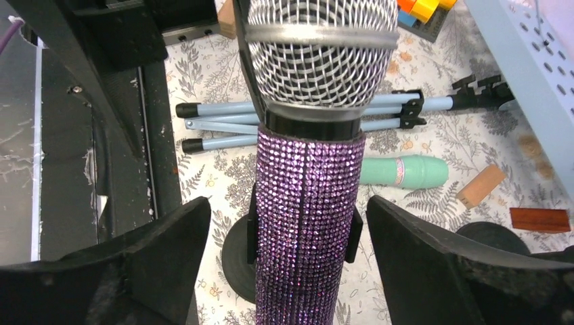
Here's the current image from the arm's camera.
<question>If the mint-green microphone at (415, 172) were pushed toward the left edge of the photo, would it get horizontally farther from the purple glitter microphone at (321, 42)?
A: no
B: yes</question>
<answer>A</answer>
<question>On the horizontal interval spanning the centers of the mint-green microphone at (415, 172) and the purple glitter microphone at (321, 42), which end, right or left, is the mint-green microphone at (415, 172) at?
A: left
B: right</question>
<answer>B</answer>
